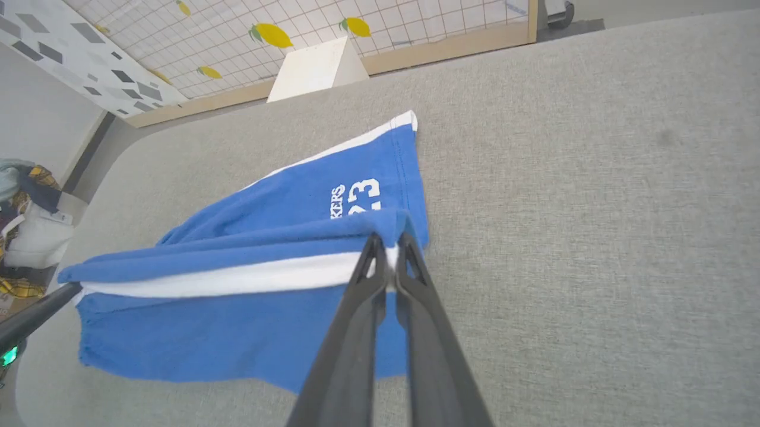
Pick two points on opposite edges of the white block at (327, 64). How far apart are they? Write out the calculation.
True span ≈ 25.2 cm
Edge pixels: (276, 77), (358, 57)
Span in pixels = sqrt((358 - 276)^2 + (77 - 57)^2) = 84 px
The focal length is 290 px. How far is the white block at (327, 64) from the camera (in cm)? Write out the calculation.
Distance from the camera = focal length * true span / span in pixels = 290 * 25.2 / 84 = 87.0 cm
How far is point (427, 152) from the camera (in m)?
0.267
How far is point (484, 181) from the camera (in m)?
0.231
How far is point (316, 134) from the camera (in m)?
0.340
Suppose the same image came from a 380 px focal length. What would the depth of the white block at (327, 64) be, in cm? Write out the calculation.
Distance from the camera = focal length * true span / span in pixels = 380 * 25.2 / 84 = 114.0 cm
